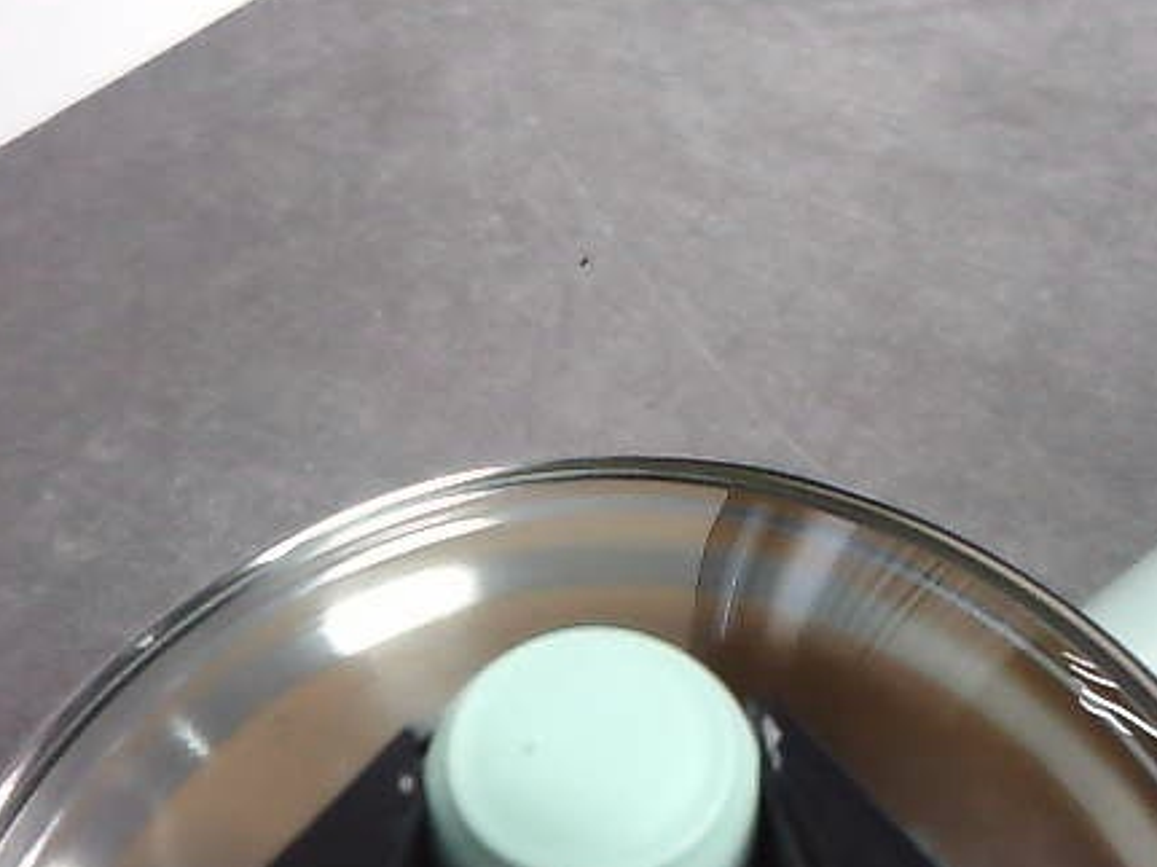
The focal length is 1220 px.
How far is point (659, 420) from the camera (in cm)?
41.5
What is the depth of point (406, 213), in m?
0.514
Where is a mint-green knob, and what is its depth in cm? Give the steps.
Location: (594, 758)
Edge pixels: (428, 798), (755, 798)
Size in pixels = 755 - 428 = 327 px
True size ~ 2.7 cm
Depth = focal length * true size / size in pixels = 1220 * 2.7 / 327 = 10.1 cm
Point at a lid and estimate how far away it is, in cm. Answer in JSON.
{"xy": [1037, 763], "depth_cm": 15.6}
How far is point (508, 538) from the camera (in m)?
0.182
